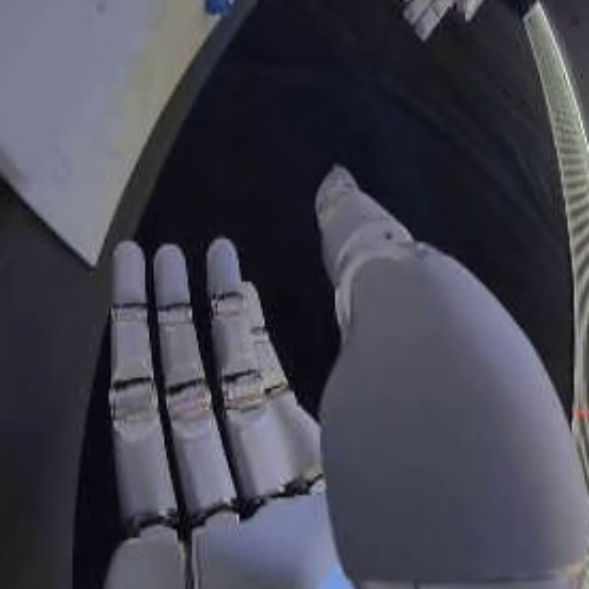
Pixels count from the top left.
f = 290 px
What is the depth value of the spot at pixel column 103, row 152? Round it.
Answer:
7 inches
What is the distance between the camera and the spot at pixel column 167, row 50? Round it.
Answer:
8 inches
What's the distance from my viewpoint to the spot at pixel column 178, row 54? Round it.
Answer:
9 inches
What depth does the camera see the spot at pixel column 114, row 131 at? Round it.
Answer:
7 inches
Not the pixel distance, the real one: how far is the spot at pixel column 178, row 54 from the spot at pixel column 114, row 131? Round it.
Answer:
4 inches
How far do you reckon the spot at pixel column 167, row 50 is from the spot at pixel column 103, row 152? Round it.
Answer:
4 inches
